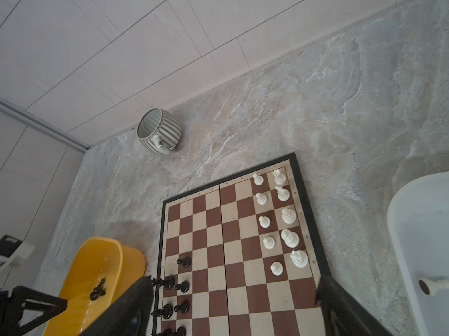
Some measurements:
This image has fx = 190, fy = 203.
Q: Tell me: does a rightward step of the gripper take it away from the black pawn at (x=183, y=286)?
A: yes
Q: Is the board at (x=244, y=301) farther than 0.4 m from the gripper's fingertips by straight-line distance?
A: no
